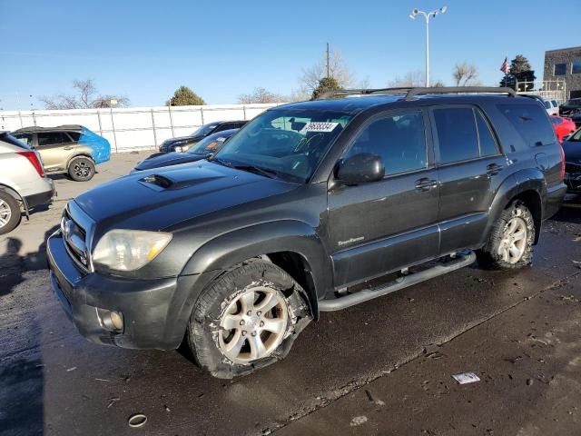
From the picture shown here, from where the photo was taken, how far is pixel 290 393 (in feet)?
9.30

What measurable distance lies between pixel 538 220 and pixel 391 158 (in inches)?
92.4

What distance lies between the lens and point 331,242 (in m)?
3.15

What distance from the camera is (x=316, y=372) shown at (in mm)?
3059

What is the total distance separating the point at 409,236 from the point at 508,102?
6.93 feet

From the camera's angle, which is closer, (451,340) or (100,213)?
(100,213)

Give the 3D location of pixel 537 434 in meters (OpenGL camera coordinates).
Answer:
(1.34, -1.17, -2.42)

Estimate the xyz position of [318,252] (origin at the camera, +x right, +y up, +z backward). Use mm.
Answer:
(189, -239, -3051)

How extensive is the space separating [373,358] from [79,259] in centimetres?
215

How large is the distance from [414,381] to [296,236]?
1.23 meters

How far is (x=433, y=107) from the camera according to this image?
386 centimetres

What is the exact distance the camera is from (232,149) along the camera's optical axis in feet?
13.6

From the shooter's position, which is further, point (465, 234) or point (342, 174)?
point (465, 234)

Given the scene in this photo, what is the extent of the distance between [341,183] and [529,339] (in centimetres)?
191

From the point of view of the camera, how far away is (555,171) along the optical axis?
4.91 meters

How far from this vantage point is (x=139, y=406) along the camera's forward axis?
8.99 feet

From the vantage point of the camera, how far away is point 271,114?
4293 millimetres

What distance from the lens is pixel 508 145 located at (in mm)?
4395

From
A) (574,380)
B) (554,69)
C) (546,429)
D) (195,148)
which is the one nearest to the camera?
(546,429)

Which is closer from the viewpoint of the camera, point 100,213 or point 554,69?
point 100,213

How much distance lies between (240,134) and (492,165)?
2421mm

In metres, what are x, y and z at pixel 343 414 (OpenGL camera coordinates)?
(0.31, -1.15, -2.62)

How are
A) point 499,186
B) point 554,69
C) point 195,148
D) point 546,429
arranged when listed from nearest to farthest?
point 546,429
point 499,186
point 195,148
point 554,69
